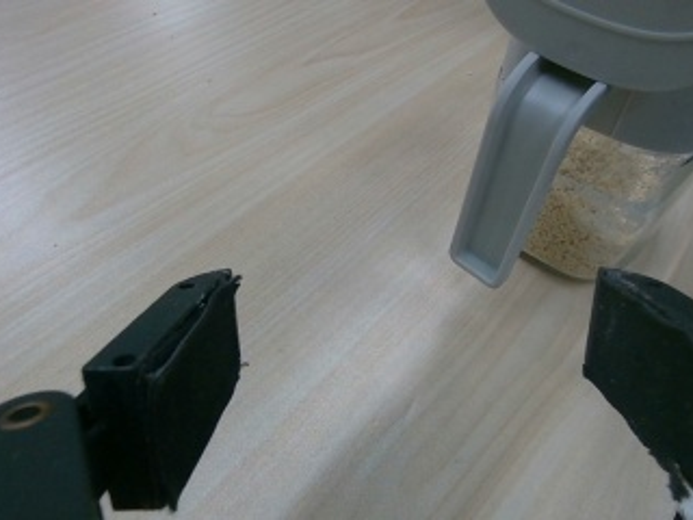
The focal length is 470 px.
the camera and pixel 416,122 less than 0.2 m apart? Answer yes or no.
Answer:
no
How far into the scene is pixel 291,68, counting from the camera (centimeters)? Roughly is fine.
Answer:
29 cm
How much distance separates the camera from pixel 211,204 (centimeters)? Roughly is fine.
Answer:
22 cm
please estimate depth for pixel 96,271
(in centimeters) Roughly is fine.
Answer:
19 cm
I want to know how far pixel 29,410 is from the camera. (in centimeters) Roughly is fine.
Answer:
7 cm
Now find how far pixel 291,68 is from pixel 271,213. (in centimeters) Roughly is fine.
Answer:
12 cm
